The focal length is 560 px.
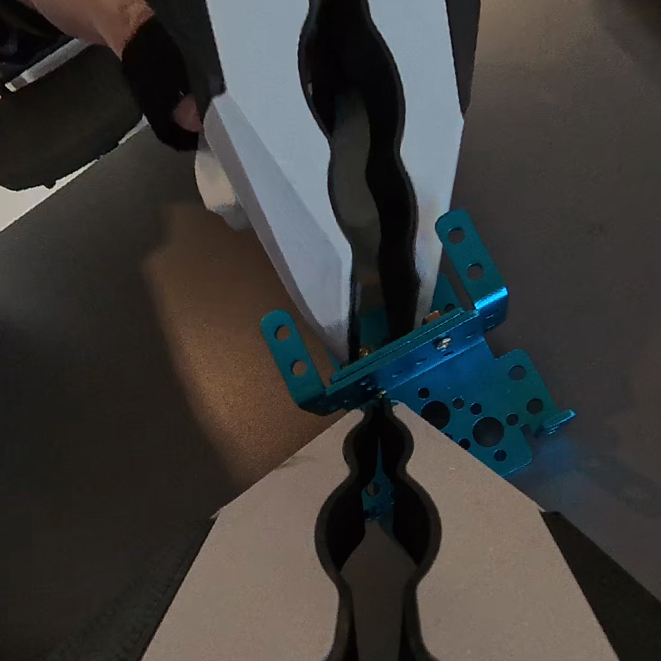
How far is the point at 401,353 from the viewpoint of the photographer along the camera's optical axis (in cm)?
13.5

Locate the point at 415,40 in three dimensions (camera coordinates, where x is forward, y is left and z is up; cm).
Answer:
(16.1, -2.4, 6.9)

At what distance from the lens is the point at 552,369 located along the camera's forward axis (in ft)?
0.497

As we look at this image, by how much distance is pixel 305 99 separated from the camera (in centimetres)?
14.5

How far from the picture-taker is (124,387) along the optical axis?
219 millimetres

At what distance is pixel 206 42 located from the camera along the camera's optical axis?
137 millimetres

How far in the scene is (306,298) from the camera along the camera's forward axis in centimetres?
14.5

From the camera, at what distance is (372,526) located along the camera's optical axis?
5.81 inches

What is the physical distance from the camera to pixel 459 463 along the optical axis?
104 mm

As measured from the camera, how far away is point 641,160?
0.580 feet

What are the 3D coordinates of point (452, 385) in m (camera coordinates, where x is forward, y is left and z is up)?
(0.146, -0.033, -0.016)
